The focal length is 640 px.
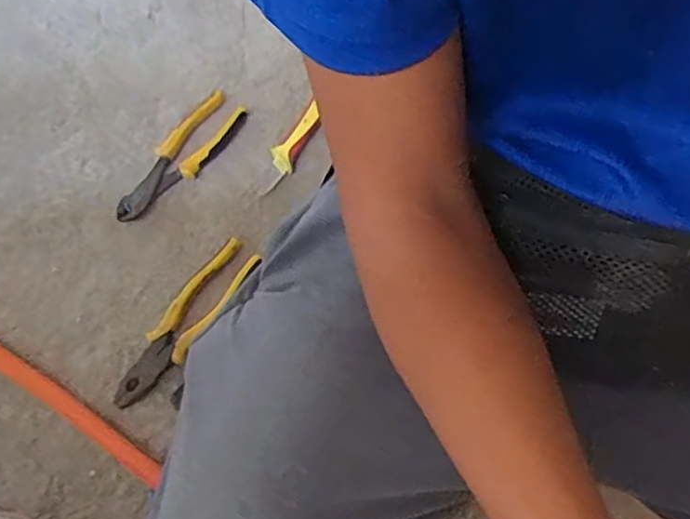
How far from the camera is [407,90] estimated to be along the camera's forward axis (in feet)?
0.87

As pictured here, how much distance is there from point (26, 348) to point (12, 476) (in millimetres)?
130

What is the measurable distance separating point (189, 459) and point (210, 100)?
0.51 metres

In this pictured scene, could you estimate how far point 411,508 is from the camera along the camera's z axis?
387 mm

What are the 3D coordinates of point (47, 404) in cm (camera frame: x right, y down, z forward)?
(-30.6, 14.9, 66.0)

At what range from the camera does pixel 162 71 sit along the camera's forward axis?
0.82 m

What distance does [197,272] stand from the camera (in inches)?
28.01

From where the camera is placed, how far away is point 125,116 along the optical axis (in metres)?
0.78

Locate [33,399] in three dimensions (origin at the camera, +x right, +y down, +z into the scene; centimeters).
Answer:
(-32.1, 14.4, 66.1)

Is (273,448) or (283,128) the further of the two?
(283,128)

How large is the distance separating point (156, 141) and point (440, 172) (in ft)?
1.84

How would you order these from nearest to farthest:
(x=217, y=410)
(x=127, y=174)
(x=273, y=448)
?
(x=273, y=448) < (x=217, y=410) < (x=127, y=174)

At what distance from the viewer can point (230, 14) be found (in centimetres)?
85.5

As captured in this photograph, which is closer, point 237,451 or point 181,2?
point 237,451

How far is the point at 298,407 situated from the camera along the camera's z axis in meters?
0.38

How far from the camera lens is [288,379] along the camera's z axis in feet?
1.27

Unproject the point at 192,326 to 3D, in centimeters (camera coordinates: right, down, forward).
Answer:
(-16.4, 7.2, 69.0)

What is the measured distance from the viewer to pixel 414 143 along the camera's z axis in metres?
0.28

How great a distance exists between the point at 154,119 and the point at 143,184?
0.10m

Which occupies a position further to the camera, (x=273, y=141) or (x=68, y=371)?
(x=273, y=141)

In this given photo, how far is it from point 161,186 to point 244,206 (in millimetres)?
100

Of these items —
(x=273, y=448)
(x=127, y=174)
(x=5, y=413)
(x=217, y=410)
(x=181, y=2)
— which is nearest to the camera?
(x=273, y=448)

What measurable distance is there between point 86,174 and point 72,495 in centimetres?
36.0
